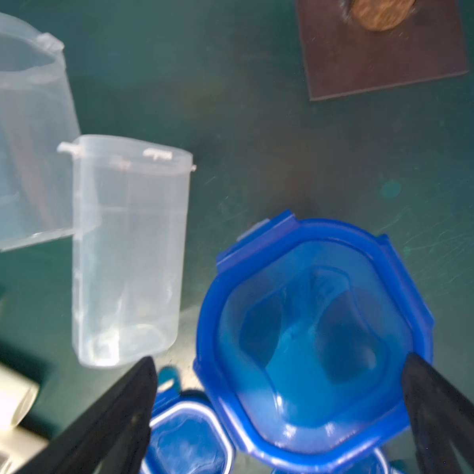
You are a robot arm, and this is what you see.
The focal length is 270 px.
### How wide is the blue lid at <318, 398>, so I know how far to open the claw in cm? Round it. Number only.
8

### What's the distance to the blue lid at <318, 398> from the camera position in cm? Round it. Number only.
10

